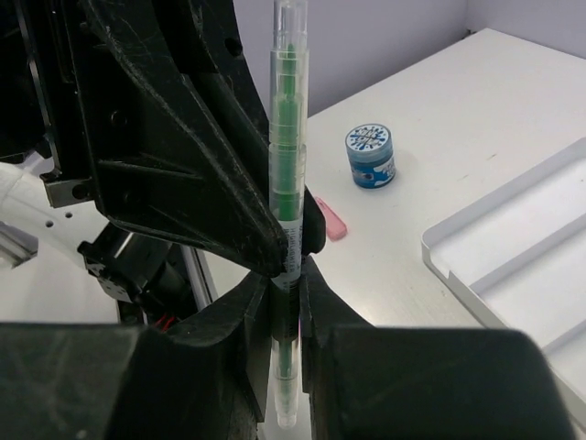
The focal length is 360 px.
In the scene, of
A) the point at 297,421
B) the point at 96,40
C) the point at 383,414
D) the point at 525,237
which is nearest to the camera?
the point at 383,414

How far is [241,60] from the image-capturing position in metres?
0.133

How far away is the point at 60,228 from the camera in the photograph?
0.367 m

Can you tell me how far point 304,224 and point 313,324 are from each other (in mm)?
41

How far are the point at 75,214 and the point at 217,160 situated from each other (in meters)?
0.343

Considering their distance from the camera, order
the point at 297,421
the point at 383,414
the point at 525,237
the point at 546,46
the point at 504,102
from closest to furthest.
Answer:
the point at 383,414
the point at 297,421
the point at 525,237
the point at 504,102
the point at 546,46

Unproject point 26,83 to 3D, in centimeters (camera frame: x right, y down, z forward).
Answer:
(-10.0, -4.8, 12.9)

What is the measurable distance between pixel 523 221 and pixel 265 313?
41.8 centimetres

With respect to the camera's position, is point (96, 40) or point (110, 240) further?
point (110, 240)

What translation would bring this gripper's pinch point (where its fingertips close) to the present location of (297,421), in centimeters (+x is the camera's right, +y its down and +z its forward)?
(0.2, 18.3, 20.5)

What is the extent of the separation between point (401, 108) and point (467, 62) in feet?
0.561

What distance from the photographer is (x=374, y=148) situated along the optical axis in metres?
0.480

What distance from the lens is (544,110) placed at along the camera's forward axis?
1.758 ft

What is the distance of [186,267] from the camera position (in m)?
0.519

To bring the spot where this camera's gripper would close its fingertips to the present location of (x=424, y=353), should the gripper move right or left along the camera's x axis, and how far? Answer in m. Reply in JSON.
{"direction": "right", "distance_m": 0.017}

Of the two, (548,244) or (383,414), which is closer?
(383,414)

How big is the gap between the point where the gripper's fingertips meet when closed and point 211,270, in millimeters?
387

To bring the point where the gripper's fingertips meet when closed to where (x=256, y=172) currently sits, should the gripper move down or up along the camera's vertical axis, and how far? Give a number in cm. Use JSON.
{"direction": "up", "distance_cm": 3.4}

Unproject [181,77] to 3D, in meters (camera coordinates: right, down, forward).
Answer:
(-0.037, -0.043, 0.110)

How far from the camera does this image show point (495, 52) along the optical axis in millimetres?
667

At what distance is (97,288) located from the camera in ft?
1.811

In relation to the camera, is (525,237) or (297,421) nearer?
(297,421)

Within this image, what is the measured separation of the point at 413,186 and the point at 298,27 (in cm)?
45.7

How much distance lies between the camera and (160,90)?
105mm

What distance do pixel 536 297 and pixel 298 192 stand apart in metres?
0.366

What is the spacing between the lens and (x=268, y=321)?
0.120 m

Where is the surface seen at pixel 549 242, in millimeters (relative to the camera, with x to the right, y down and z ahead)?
(271, 27, 387)
